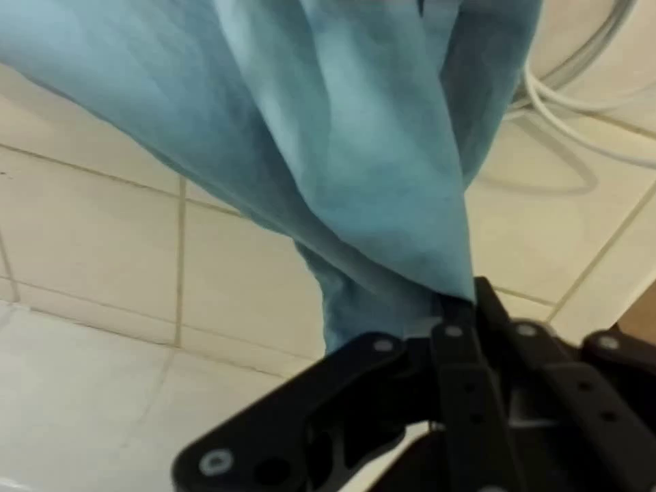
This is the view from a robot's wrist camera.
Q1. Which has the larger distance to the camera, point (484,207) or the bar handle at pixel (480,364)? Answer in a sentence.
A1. The camera can't see the bar handle from here.

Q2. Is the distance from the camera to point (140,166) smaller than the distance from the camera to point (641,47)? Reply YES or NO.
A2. NO.

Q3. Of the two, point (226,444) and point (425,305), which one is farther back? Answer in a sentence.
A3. Point (425,305) lies farther out.

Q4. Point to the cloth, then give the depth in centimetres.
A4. (377,151), 14.7cm

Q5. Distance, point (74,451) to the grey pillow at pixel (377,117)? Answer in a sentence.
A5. The camera can't see the grey pillow from here.

